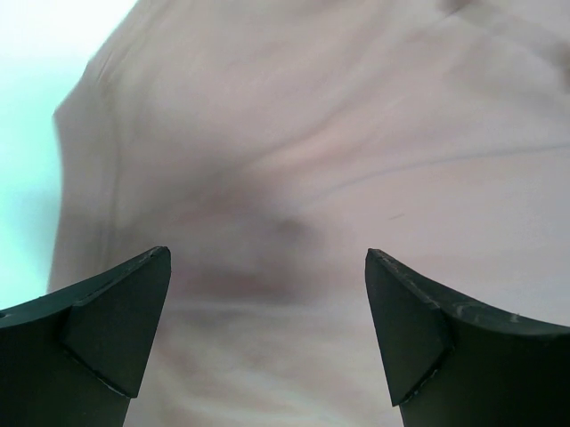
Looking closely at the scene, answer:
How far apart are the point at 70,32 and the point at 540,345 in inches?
7.95

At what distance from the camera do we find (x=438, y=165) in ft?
0.66

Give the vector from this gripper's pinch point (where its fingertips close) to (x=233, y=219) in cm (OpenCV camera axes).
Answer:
(-1.9, -1.5, 4.6)

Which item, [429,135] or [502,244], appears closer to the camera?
[429,135]

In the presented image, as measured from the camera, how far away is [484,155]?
0.669 ft

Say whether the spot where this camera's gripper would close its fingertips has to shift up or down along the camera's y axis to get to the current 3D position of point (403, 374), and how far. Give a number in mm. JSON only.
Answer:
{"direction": "down", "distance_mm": 30}

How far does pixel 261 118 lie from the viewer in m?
0.18

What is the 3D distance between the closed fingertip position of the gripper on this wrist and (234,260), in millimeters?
56

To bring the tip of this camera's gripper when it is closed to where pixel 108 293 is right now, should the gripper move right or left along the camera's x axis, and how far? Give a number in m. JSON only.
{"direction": "left", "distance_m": 0.043}

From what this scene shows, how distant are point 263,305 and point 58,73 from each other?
162mm

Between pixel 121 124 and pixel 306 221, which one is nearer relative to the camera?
pixel 121 124

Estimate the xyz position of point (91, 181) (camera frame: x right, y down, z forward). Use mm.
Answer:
(-97, -19, 180)

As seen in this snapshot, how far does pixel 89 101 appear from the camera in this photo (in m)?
0.17

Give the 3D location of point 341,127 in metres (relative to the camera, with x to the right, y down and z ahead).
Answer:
(0.034, -0.048, 0.189)

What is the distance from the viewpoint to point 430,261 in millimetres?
220

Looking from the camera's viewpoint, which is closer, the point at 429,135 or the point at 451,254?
the point at 429,135

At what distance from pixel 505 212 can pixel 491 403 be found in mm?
187

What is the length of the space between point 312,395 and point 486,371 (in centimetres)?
20.0

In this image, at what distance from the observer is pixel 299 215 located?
0.20 meters

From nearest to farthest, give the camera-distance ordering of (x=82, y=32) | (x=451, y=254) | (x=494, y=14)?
(x=82, y=32)
(x=494, y=14)
(x=451, y=254)

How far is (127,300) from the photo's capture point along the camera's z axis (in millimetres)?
110

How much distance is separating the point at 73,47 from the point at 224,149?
0.08 m

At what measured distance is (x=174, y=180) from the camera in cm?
18.6

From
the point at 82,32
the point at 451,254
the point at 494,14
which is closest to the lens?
the point at 82,32

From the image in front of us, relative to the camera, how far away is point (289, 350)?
223mm

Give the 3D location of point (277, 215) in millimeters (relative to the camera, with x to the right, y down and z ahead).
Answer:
(0, -1, 198)
